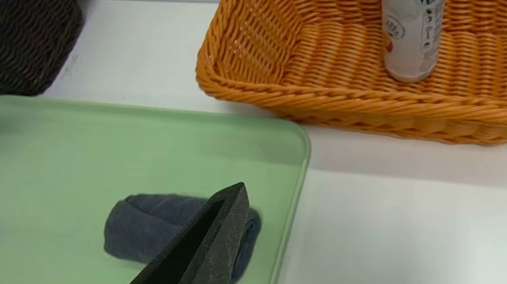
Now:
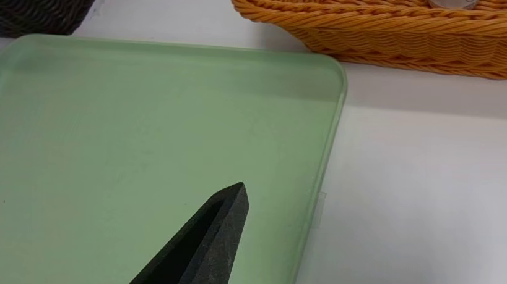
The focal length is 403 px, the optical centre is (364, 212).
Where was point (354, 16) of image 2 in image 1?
[312, 97]
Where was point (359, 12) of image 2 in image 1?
[316, 94]
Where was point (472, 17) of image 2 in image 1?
[420, 101]
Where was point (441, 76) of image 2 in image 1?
[399, 140]
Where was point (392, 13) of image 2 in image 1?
[347, 96]
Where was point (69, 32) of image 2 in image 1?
[40, 92]
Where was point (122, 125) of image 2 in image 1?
[91, 187]
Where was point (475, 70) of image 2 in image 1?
[430, 136]
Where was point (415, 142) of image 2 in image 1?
[374, 206]
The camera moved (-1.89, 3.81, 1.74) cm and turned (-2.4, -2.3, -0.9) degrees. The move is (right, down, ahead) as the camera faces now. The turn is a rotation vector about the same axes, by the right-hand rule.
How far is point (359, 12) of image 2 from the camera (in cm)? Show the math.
Match in image 1: (316, 94)
Lens distortion: small
Without the rotation = (316, 94) rotated by (2.4, 2.3, 0.9) degrees = (334, 75)
Parallax in y = 75 − 12 = 63 px
Pixels from centre = 75 − 212 = -137 px
Depth = (focal length × move down − pixels from centre × move ahead) ÷ parallax = (403 × 3.81 − (-137) × 1.74) ÷ 63 = (1535.43 − (-238.38)) ÷ 63 = 1773.81 ÷ 63 = 28.2 cm
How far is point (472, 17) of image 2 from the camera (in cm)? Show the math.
Match in image 1: (420, 101)
Lens distortion: small
Without the rotation = (420, 101) rotated by (2.4, 2.3, 0.9) degrees = (439, 83)
Parallax in y = 83 − 17 = 66 px
Pixels from centre = 83 − 212 = -129 px
Depth = (focal length × move down − pixels from centre × move ahead) ÷ parallax = (403 × 3.81 − (-129) × 1.74) ÷ 66 = (1535.43 − (-224.46)) ÷ 66 = 1759.89 ÷ 66 = 26.7 cm
